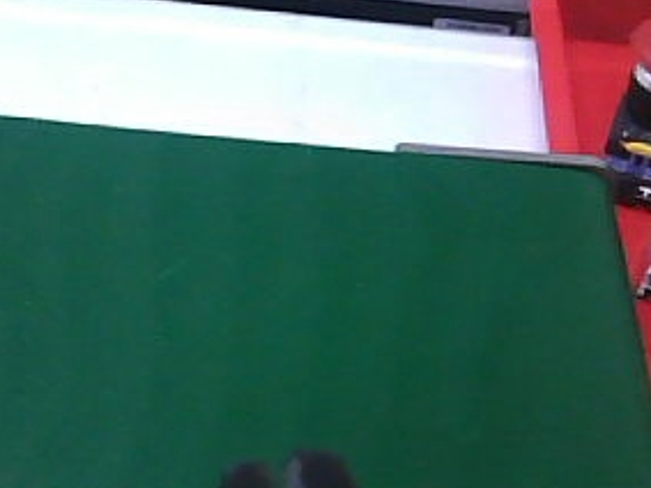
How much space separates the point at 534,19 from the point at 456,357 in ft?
0.783

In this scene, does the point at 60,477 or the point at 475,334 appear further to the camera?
the point at 475,334

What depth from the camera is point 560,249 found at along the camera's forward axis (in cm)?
37.6

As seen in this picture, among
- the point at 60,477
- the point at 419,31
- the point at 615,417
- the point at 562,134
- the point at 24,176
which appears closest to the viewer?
the point at 60,477

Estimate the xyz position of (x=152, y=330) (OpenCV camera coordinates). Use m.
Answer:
(-0.052, 0.026, 0.338)

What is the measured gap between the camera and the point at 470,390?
33.5 centimetres

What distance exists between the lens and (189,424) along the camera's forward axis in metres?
0.318

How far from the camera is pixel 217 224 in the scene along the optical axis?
1.212 feet

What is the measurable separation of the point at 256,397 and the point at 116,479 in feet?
0.154

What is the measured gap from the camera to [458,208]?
0.385m

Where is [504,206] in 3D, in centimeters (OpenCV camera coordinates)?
(6.1, -1.3, 38.8)

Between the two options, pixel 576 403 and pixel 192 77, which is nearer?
pixel 576 403

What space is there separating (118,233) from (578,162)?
163 millimetres

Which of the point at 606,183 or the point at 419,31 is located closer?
the point at 606,183

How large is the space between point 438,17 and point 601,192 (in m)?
0.204

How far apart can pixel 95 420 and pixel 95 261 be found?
2.33 inches

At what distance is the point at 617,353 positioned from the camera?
1.151ft

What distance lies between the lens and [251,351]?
337mm

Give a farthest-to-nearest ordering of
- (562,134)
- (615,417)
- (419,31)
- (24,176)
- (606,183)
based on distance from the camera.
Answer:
(419,31) → (562,134) → (606,183) → (24,176) → (615,417)

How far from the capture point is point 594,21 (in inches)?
22.02

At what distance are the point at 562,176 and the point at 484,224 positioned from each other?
1.51 inches

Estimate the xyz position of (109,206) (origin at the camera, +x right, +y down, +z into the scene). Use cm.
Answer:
(-7.1, -1.2, 37.0)

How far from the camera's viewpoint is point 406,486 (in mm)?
311
